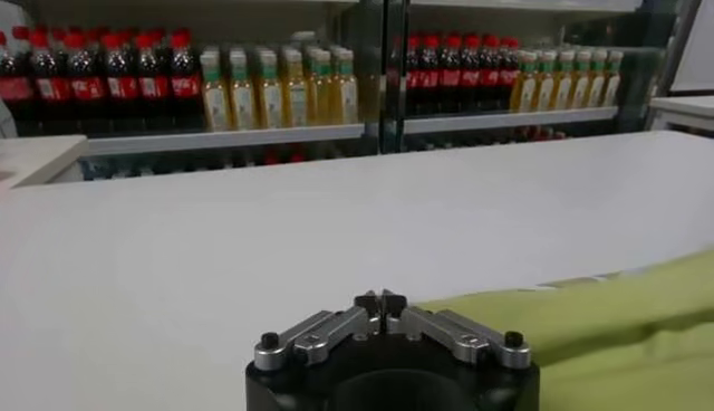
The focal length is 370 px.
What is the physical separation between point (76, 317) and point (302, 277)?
0.166m

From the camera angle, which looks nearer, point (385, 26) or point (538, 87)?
point (385, 26)

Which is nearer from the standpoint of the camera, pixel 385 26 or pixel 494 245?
pixel 494 245

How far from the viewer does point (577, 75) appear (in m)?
1.271

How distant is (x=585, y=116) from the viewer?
4.310 feet

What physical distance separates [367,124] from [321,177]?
60.2 centimetres

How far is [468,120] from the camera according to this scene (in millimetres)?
1174

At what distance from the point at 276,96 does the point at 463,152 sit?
1.945 ft

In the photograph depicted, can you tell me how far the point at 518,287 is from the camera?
0.311 metres

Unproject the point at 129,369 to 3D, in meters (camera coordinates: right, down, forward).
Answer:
(-0.143, 0.101, 0.226)

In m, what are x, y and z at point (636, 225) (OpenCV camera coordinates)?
(0.315, 0.021, 0.410)

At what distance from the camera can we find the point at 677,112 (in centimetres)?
115.8

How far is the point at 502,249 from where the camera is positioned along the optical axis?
0.360 meters

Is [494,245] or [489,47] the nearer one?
[494,245]

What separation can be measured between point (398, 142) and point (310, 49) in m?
0.377

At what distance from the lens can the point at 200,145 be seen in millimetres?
972

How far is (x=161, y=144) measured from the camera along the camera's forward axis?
937 millimetres

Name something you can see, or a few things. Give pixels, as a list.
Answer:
- green fabric (602,325)
